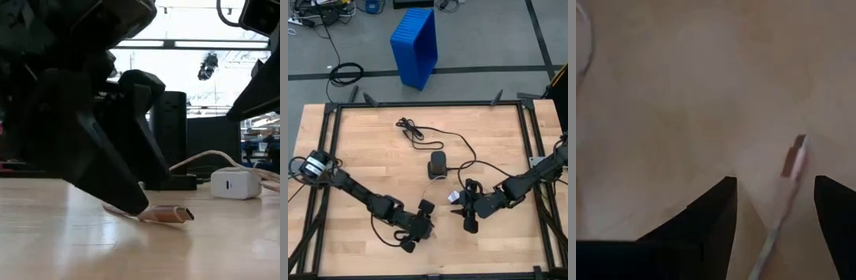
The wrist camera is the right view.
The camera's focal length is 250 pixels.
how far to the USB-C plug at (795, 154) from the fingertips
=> 31mm
